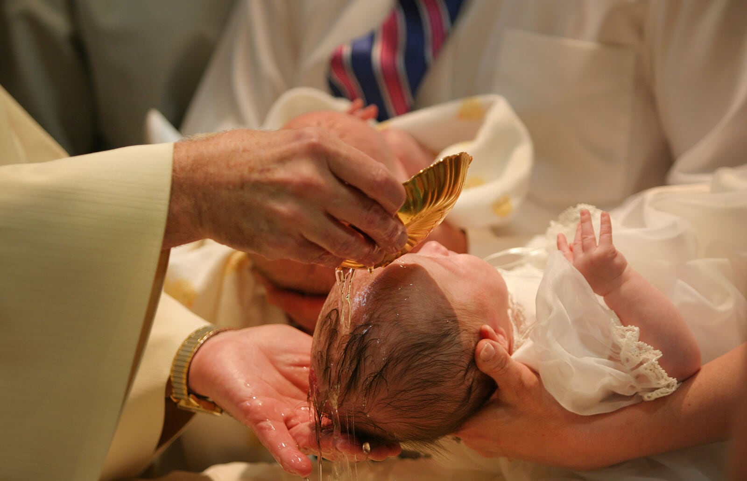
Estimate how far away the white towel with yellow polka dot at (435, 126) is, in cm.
156.2
